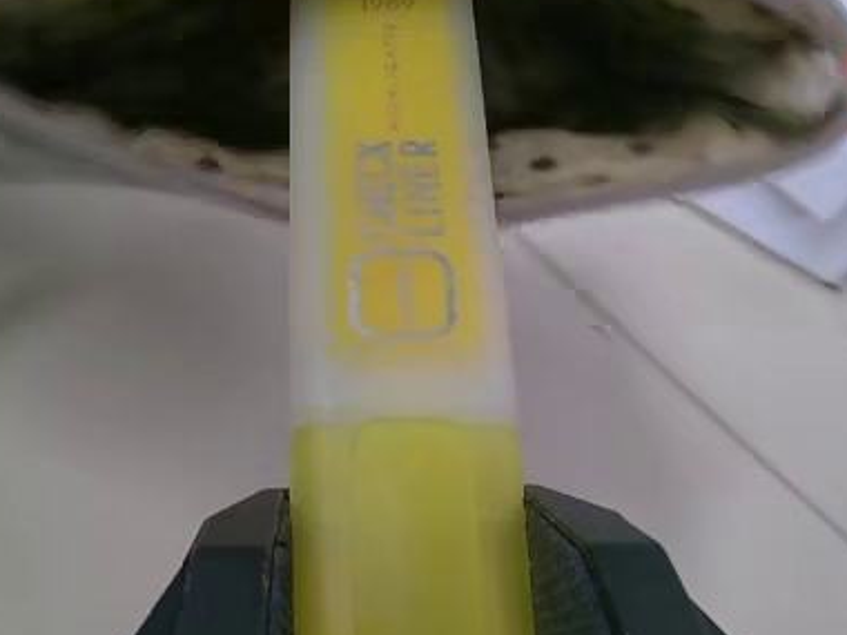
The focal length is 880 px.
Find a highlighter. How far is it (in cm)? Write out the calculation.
Position in the image: (397, 377)
Edges: (290, 353), (509, 349)
Span in the image = √((509 − 290)² + (353 − 349)²) = 219 px
Physical span ≈ 2.4 cm
Distance from the camera = focal length × physical span / span in the image = 880 × 2.4 / 219 = 9.6 cm
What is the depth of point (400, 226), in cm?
10.2
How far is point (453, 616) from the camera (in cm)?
8.6
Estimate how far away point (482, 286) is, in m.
0.100
